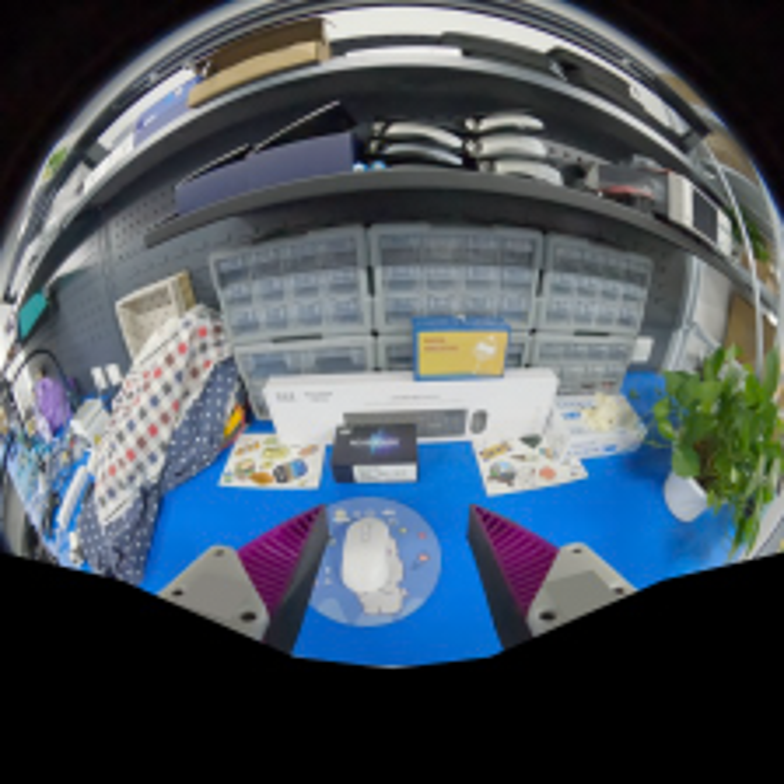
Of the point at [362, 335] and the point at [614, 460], the point at [362, 335] is higher.
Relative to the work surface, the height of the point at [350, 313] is 23.8 centimeters.
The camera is 42.0 centimeters above the work surface.
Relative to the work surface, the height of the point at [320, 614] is 0.0 centimeters.
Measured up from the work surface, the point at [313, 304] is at 25.9 centimeters.
